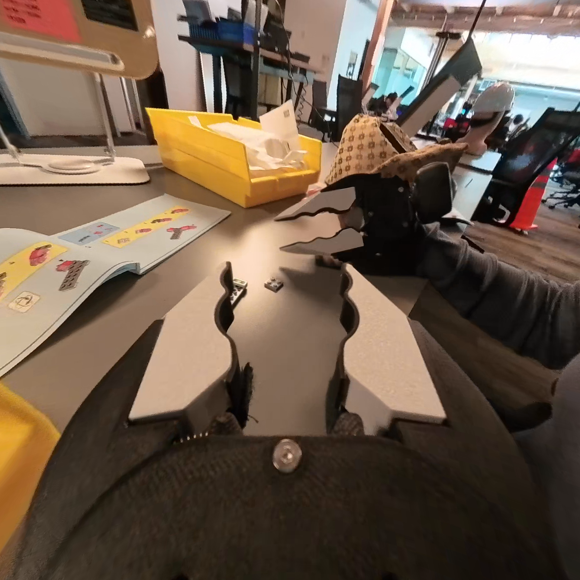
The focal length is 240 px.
1. How much farther from the camera is the yellow bin seen at (219, 163) than the small grey square brick seen at (273, 284)? Answer in a sentence.
I'd say 13.8 cm.
2. How much farther from the camera is the surface at (285, 87) than the dark table seen at (175, 288)? Answer in a sentence.
I'd say 272.4 cm.
3. How much farther from the camera is the surface at (523, 366) than the surface at (241, 426)? Answer in a sentence.
I'd say 104.0 cm.
4. How much farther from the camera is the surface at (105, 139) than the surface at (61, 235)? Answer in a sentence.
I'd say 288.5 cm.
5. Checking: how far is the surface at (377, 382) from my camera right now? Tell me briefly.
Roughly 6.9 cm from the viewpoint.
6. Find the distance between the surface at (11, 215) and the camera. Tell me briefly.
30.0 cm, roughly.
